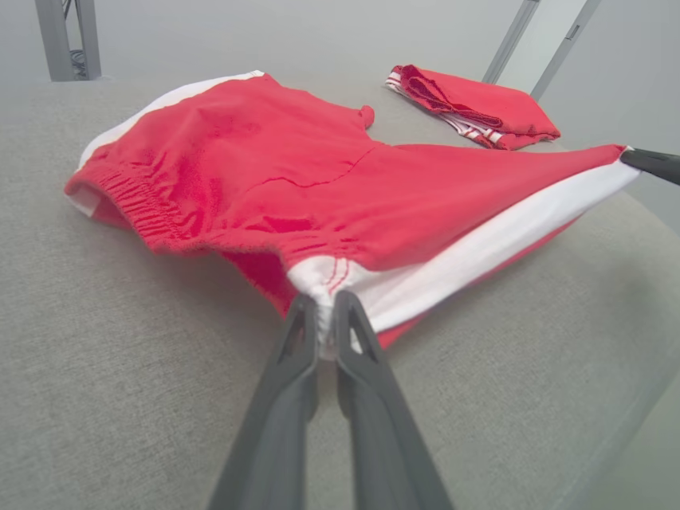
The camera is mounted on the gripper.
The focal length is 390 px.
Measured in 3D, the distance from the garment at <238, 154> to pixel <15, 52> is 50.3 centimeters.
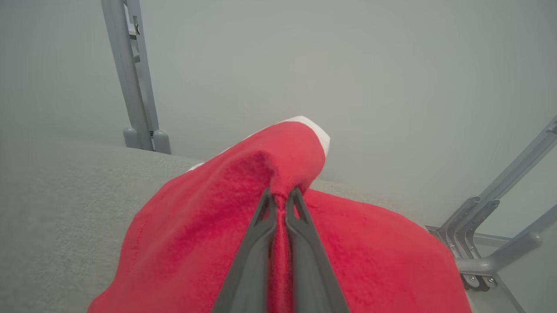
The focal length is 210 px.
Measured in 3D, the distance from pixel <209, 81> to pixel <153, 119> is 20.5 centimeters.
